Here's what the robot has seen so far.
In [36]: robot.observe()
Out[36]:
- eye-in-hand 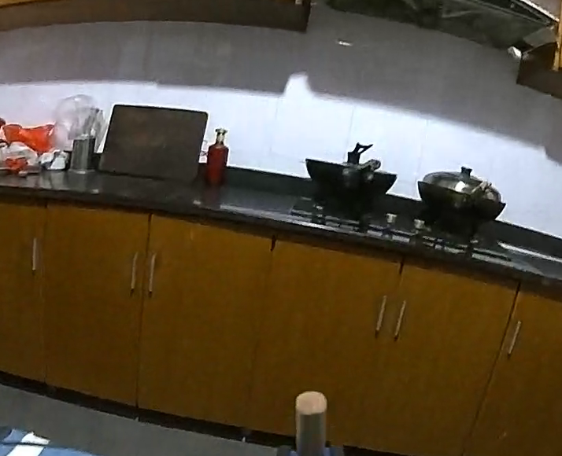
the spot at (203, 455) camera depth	1.41 m
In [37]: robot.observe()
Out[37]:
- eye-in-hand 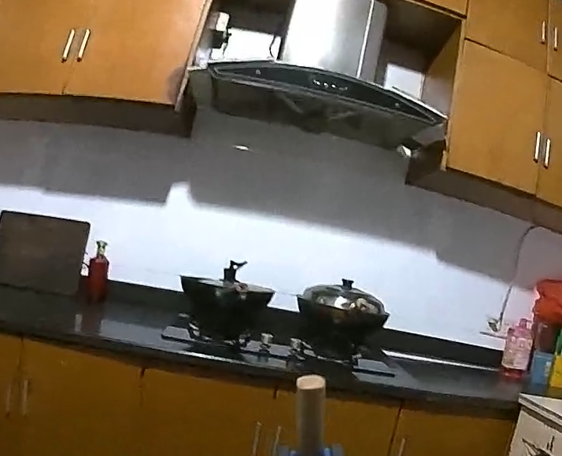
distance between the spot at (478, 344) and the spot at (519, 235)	0.54 m
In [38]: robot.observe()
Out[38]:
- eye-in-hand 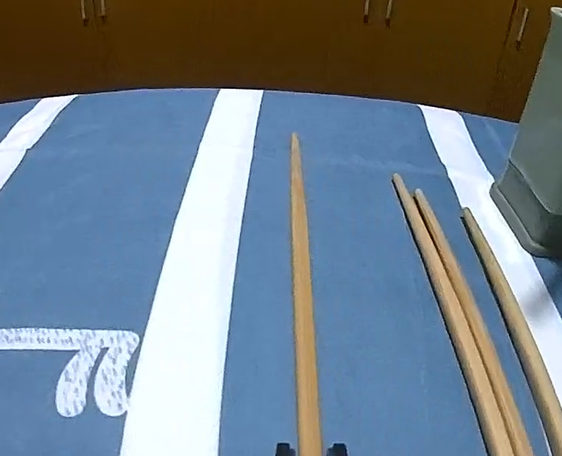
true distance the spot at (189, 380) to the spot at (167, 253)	0.06 m
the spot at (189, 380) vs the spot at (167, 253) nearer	the spot at (189, 380)
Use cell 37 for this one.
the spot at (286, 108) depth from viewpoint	1.75 m
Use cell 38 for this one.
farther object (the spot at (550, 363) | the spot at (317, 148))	the spot at (317, 148)
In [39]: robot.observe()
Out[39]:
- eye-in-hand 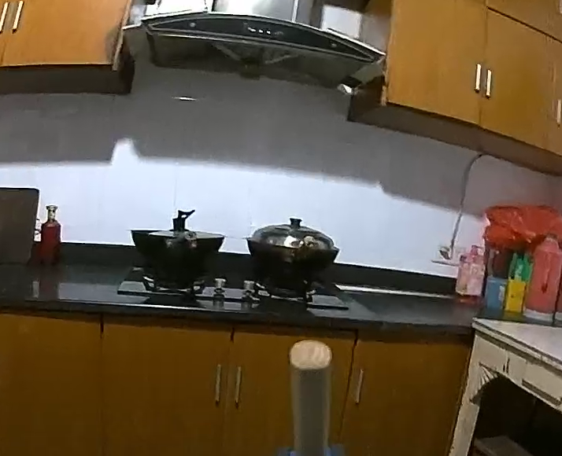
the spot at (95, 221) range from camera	1.84 m
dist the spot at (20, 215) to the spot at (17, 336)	0.66 m
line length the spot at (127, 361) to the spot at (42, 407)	0.32 m
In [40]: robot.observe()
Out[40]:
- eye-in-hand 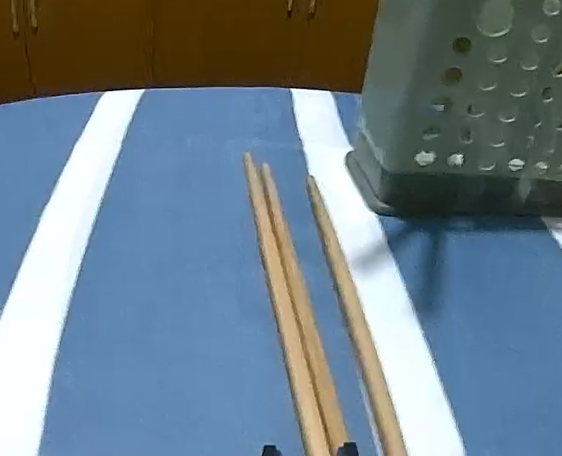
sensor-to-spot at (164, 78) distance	1.36 m
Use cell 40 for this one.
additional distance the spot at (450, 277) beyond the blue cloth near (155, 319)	0.03 m
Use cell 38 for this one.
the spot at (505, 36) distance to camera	1.22 m
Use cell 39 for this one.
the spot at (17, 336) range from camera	1.25 m
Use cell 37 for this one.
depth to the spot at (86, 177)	1.87 m
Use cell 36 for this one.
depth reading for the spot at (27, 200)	1.48 m
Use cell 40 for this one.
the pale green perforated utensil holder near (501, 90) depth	0.20 m
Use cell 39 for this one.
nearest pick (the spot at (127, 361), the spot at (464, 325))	the spot at (127, 361)
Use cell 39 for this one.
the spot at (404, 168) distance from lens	2.07 m
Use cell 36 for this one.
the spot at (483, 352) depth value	1.40 m
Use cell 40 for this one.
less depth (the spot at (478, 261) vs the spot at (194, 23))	the spot at (478, 261)
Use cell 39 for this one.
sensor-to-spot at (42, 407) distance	1.28 m
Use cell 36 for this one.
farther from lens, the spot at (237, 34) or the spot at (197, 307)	the spot at (237, 34)
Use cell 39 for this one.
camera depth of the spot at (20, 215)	1.74 m
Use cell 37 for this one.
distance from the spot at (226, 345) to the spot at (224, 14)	1.32 m
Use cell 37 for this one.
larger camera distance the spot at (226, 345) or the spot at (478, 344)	the spot at (478, 344)
